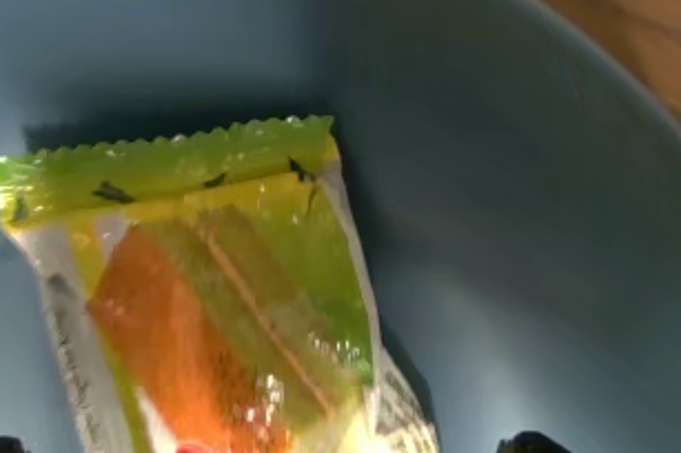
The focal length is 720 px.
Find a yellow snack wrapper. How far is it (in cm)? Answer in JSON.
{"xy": [258, 436], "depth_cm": 11.4}
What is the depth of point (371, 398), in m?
0.117
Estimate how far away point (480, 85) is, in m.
0.104
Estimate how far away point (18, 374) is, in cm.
12.9
